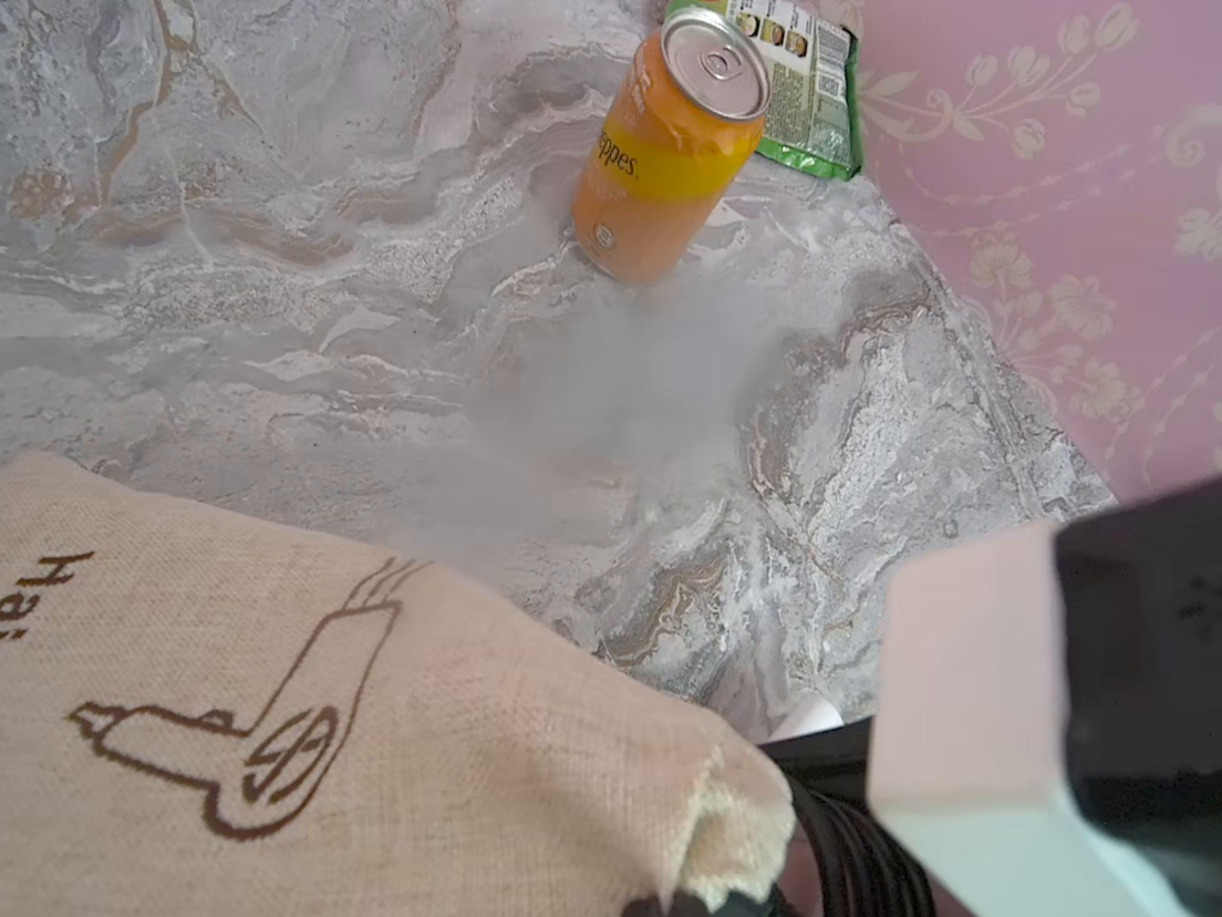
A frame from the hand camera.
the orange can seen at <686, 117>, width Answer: I'd say 2.4 in.
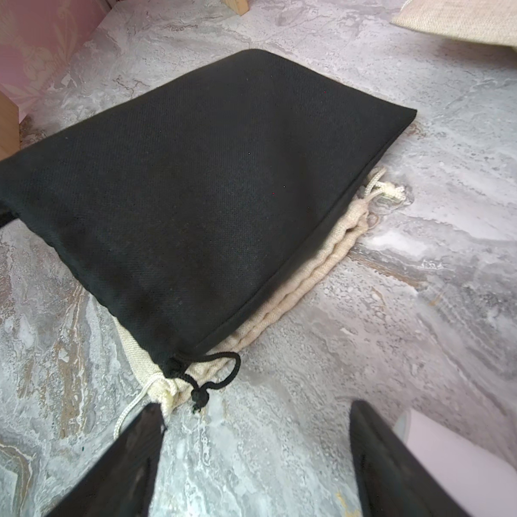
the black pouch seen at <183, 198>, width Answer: I'd say 6.4 in.
